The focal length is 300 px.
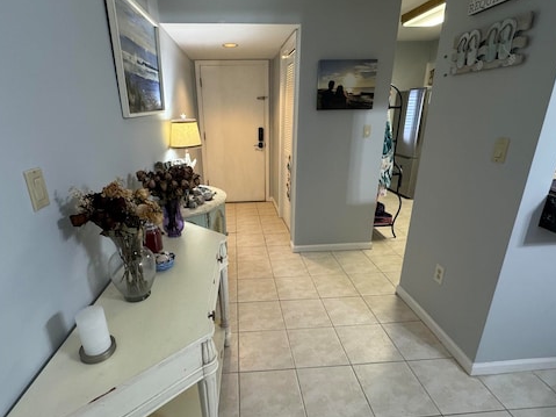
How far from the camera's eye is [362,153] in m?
2.90

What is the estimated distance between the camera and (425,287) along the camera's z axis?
2.13 meters

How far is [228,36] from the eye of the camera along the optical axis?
280 centimetres

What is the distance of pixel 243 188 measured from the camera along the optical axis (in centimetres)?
463

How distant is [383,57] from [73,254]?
275 centimetres

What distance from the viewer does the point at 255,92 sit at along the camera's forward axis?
420 cm

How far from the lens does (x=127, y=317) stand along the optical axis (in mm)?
984

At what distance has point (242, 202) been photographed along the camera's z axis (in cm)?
469

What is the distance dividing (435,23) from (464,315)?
3432 mm

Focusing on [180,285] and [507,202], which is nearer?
[180,285]

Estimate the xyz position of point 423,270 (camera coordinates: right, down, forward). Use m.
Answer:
(0.99, 0.43, 2.14)

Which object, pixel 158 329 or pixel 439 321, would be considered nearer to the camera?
pixel 158 329

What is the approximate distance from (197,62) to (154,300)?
375 cm

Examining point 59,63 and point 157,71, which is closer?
point 59,63

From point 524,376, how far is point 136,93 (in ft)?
8.86

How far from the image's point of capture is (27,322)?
740 millimetres

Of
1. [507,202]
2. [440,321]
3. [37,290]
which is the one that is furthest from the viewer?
[440,321]

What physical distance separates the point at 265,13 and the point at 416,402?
2847 millimetres

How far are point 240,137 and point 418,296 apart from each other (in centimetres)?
313

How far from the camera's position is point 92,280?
1.11 meters

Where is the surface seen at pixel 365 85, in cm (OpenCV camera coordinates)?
(74, -106, 270)

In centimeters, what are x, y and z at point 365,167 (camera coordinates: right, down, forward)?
(82, -38, 295)

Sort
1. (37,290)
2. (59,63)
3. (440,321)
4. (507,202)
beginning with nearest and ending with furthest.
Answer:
1. (37,290)
2. (59,63)
3. (507,202)
4. (440,321)
